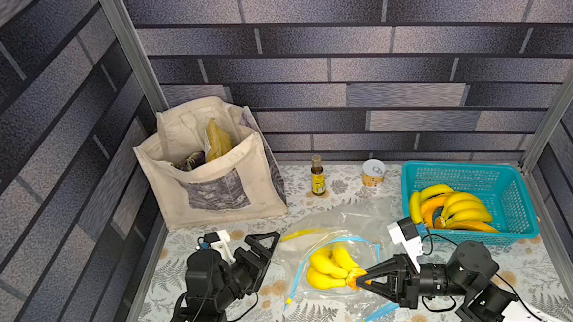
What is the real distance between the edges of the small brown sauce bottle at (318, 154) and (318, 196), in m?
0.152
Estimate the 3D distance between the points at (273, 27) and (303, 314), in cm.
73.9
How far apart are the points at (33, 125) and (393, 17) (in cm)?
80.4
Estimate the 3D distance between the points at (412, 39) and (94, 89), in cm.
78.2
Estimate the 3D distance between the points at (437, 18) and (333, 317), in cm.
80.0
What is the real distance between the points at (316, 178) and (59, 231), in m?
0.628
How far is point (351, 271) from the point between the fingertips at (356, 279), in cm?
1.8
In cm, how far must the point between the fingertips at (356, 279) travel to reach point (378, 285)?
4.4
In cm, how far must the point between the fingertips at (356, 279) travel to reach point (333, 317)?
29.7
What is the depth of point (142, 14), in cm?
88.5
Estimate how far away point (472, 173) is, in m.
1.212
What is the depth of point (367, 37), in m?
0.938
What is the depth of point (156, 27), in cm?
90.6
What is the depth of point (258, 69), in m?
1.005
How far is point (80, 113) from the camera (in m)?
0.761
